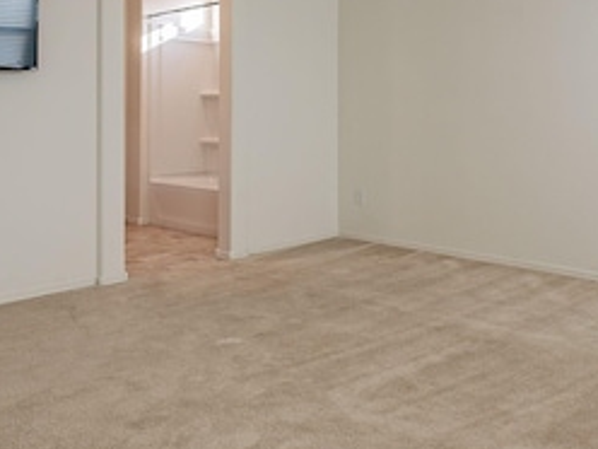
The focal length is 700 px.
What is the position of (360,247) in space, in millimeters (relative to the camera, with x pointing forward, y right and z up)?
(5863, 482, -150)

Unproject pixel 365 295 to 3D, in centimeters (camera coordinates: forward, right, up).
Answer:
(440, 38, -40)

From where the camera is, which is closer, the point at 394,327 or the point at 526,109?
the point at 394,327

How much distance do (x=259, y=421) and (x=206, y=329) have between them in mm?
1087

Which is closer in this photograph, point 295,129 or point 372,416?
point 372,416

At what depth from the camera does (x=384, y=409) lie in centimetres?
280

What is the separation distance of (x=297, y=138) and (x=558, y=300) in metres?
2.40

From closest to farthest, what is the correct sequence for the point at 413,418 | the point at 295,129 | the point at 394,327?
the point at 413,418, the point at 394,327, the point at 295,129

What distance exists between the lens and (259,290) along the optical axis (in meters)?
4.45

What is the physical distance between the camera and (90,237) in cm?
441

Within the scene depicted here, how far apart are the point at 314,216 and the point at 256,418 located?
11.7 feet

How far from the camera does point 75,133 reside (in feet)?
13.9

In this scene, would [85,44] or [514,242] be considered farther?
[514,242]

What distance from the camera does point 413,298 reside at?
4.38 metres

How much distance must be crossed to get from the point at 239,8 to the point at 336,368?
3036mm

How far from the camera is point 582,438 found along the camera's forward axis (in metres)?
2.63

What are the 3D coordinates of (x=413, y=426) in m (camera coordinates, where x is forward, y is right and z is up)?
(2.66, 0.39, -0.69)

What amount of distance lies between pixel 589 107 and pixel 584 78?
0.66ft

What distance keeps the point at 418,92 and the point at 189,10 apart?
9.08 ft

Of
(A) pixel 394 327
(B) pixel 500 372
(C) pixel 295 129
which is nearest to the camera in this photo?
(B) pixel 500 372

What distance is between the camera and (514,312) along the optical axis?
4141 millimetres

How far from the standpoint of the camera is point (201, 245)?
19.2ft

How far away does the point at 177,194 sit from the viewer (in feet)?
21.6
